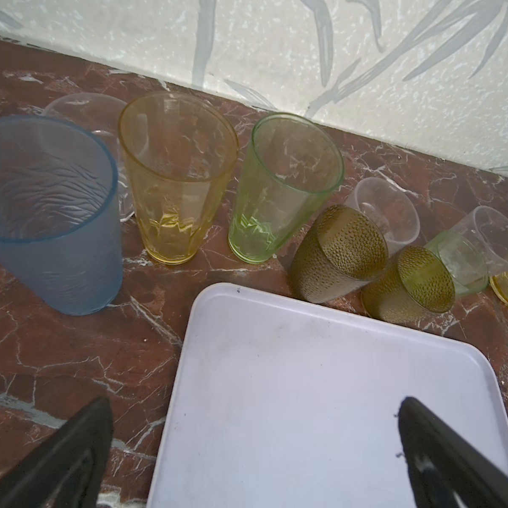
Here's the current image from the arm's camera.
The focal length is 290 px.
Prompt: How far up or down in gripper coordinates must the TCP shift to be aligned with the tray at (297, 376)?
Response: Down 15 cm.

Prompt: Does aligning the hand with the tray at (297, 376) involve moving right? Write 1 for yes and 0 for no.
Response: 1

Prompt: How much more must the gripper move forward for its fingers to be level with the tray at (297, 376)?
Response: About 14 cm.

